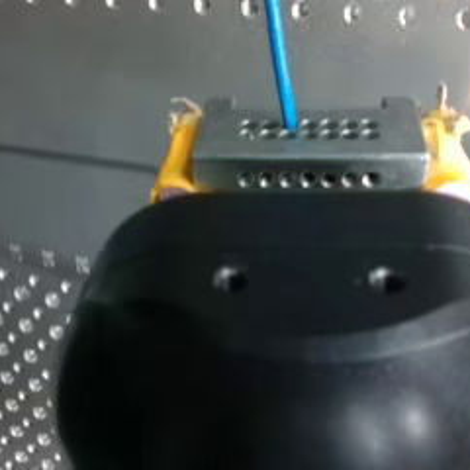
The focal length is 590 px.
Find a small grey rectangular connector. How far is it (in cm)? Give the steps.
Pixel: (355, 149)
Opposite edges: (196, 143), (425, 143)
Apparent size = 425 − 196 = 229 px
Actual size ≈ 5.6 cm
Distance from the camera = focal length × actual size ÷ apparent size = 590 × 5.6 ÷ 229 = 14.4 cm
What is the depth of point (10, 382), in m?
0.35
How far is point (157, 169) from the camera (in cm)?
26.5
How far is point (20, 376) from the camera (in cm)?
34.5
